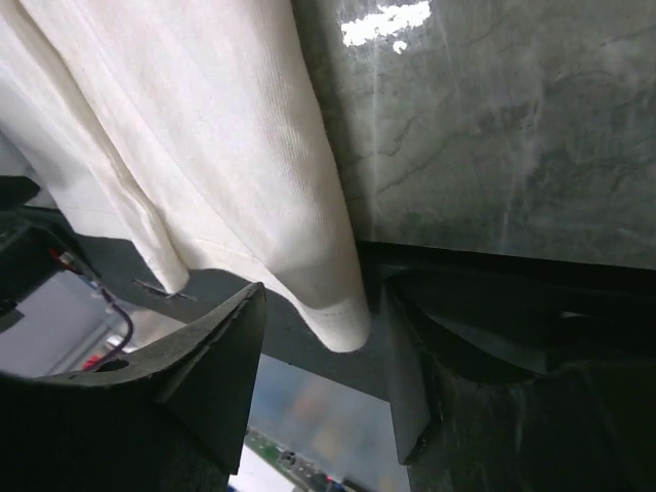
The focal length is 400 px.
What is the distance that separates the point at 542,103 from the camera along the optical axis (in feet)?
0.238

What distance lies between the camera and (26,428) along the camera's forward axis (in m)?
0.041

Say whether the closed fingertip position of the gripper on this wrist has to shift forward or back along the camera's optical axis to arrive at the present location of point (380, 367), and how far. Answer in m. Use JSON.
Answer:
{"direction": "forward", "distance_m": 0.045}

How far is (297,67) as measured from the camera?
3.48 inches

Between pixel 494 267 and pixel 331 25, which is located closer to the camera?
pixel 331 25

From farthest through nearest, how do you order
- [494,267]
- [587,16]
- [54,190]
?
[54,190]
[494,267]
[587,16]

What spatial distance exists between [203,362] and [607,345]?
0.096m

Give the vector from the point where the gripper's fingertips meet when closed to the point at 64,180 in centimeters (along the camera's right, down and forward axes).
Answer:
(-15.5, -5.6, 8.5)

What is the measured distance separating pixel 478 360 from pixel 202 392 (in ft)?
0.184

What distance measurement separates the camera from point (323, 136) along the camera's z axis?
10.1 centimetres

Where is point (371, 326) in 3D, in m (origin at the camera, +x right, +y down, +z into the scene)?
(0.014, 0.033, 0.162)

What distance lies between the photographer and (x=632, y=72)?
6.2 cm

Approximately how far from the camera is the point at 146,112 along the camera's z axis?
122 mm

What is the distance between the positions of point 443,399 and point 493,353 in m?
0.082

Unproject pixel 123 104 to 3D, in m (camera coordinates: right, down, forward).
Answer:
(-0.075, -0.049, 0.140)

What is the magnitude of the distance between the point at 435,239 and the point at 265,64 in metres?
0.064

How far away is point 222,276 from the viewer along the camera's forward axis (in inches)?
8.78

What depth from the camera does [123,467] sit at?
59mm

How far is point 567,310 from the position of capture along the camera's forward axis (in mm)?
105

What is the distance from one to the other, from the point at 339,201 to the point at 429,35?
5.1 centimetres

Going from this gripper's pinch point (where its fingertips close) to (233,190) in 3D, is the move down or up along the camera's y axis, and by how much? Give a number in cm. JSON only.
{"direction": "up", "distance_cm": 3.5}

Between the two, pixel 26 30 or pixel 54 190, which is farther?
pixel 54 190

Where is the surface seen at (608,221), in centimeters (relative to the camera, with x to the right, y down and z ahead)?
(5.6, -0.5, 8.2)

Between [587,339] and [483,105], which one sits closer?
[483,105]

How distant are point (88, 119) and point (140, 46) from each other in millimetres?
70

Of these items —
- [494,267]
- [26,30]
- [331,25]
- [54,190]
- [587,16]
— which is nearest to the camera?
[587,16]

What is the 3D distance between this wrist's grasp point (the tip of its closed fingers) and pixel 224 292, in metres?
0.112
